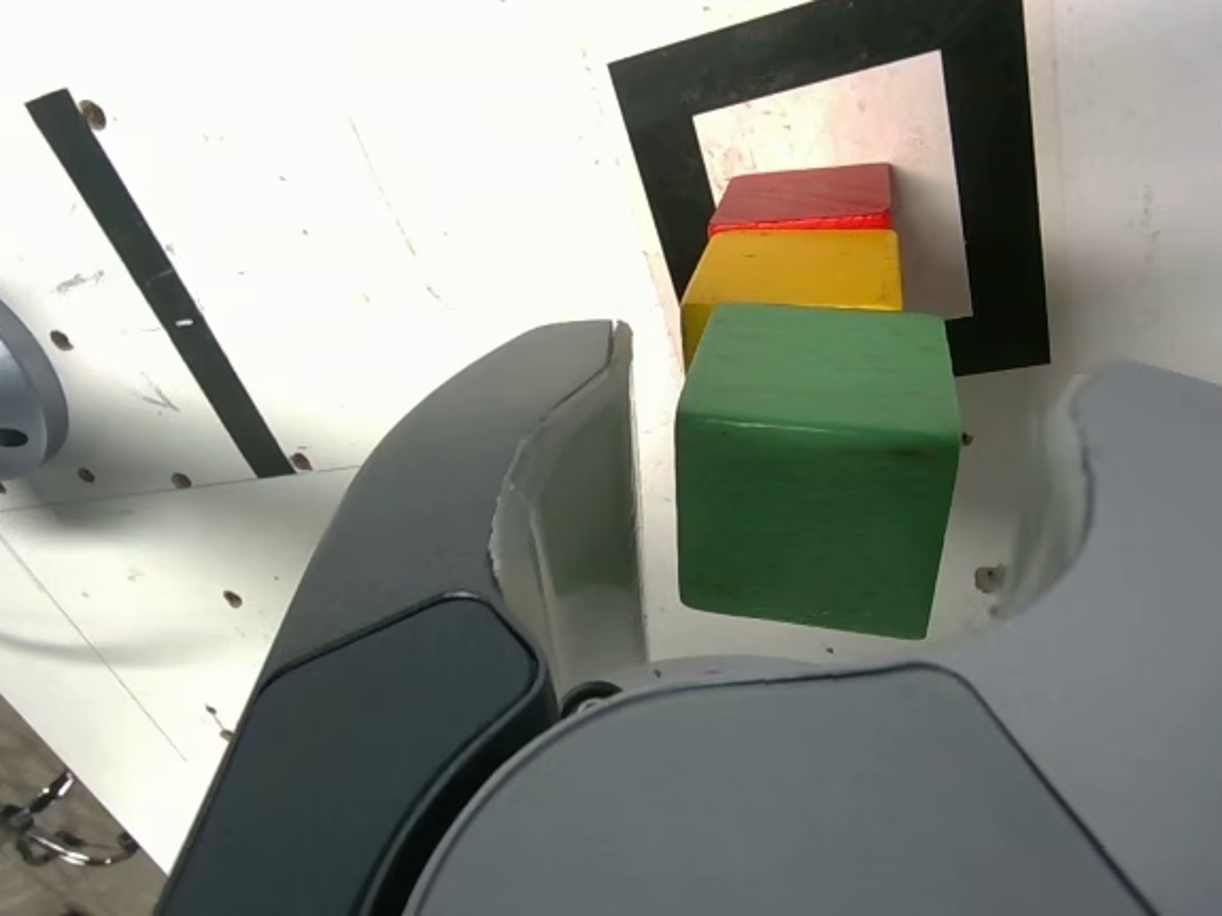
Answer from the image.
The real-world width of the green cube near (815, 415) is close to 3.8 centimeters.
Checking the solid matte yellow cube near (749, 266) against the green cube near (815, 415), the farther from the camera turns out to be the solid matte yellow cube.
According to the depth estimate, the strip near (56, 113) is 26.3 centimeters from the camera.
